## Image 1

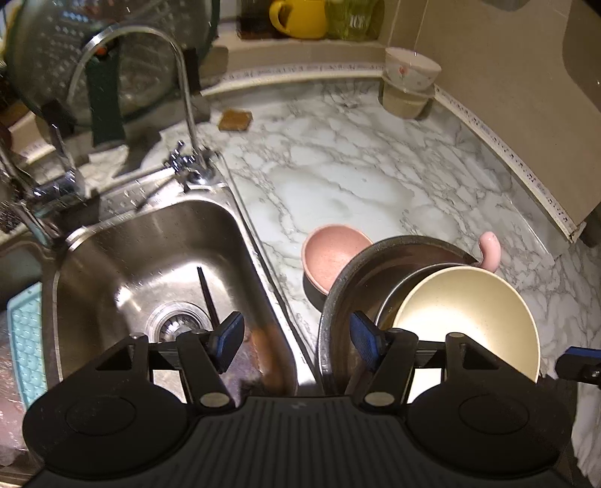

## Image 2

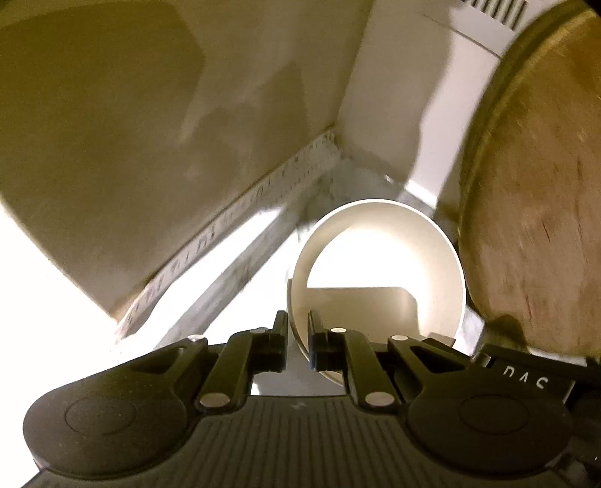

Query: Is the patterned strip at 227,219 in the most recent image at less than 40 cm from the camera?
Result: Yes.
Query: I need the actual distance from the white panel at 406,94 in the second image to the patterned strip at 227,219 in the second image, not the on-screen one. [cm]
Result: 16.0 cm.
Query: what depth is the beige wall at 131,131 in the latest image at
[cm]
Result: 7.6 cm.
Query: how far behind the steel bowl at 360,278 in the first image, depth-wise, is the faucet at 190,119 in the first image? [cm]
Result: 9.9 cm.
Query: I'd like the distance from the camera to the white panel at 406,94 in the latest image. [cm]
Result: 18.0 cm.
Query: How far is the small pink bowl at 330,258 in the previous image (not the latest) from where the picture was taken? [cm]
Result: 25.4 cm.
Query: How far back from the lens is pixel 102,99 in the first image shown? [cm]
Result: 23.9 cm.
